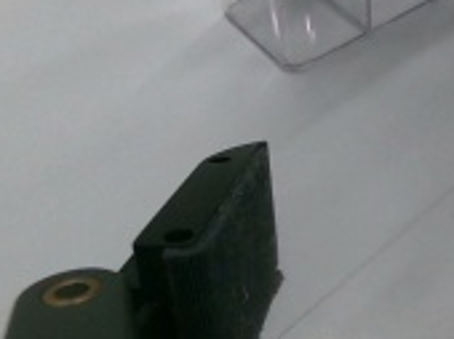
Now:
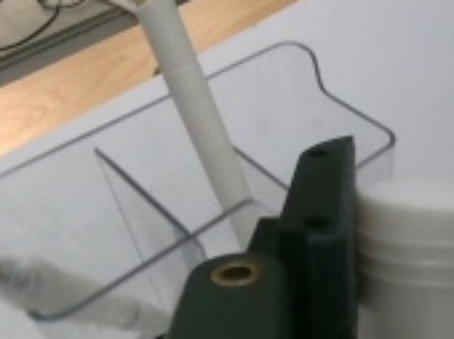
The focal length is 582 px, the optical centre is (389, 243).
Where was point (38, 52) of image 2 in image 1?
out of view
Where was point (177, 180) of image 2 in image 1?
out of view
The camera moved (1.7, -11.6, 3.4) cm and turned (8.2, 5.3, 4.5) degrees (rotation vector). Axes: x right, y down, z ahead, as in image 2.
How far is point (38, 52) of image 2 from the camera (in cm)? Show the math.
In image 1: out of view, so can't triangulate
Depth by eye ≈ 149.8 cm
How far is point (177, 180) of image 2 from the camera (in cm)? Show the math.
In image 1: out of view, so can't triangulate
Depth by eye ≈ 21.8 cm
